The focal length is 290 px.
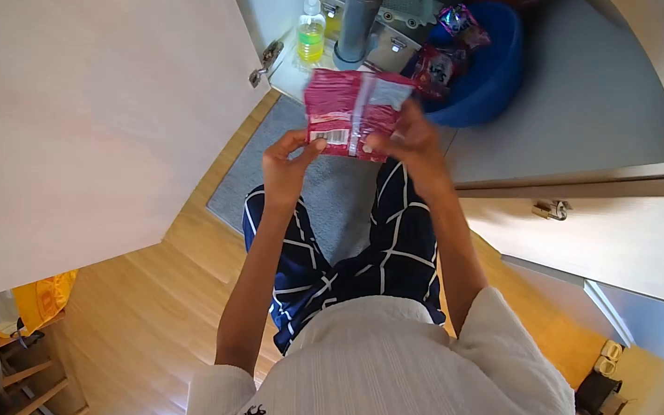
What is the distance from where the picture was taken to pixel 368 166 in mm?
775

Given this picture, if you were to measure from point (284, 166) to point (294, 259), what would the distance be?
24.2 cm

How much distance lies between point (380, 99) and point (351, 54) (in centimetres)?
24.0

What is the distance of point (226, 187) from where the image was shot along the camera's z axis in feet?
2.504

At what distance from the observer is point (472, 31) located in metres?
0.532

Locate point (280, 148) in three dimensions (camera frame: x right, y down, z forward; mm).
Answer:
(-66, -77, 362)

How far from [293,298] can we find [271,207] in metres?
0.244

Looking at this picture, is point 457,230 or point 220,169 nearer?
point 457,230

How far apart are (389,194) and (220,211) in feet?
1.557

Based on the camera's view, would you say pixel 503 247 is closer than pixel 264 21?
No

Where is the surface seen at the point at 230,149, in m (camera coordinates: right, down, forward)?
(-0.280, -0.159, 0.749)

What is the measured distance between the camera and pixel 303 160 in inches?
14.31

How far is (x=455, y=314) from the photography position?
1.188ft

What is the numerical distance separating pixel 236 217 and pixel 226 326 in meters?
0.468

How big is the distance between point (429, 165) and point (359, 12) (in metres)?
0.234

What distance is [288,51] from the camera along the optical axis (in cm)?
60.0

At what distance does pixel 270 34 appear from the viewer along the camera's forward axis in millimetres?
483

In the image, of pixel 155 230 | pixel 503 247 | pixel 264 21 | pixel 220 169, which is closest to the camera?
pixel 264 21

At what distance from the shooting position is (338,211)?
780 millimetres

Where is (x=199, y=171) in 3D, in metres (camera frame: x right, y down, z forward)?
(-0.295, -0.078, 0.588)

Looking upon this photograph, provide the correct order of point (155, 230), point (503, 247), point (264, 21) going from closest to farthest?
point (264, 21), point (155, 230), point (503, 247)

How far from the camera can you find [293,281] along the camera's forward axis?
0.533 m
